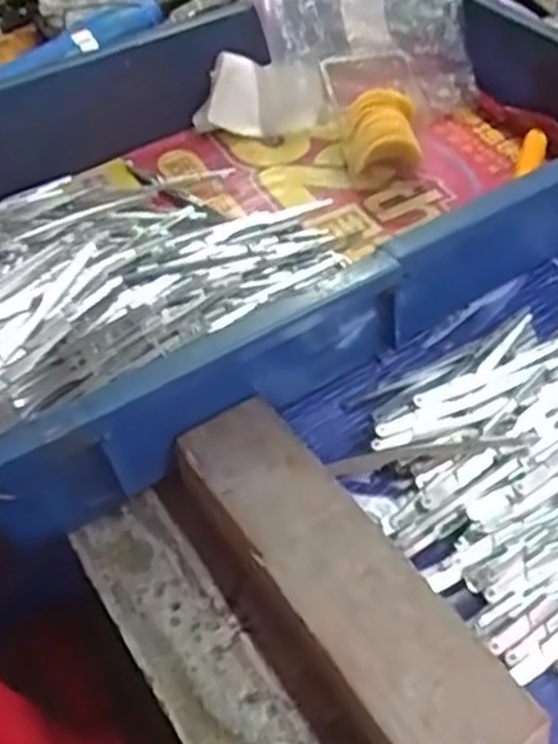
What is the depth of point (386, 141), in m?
0.487
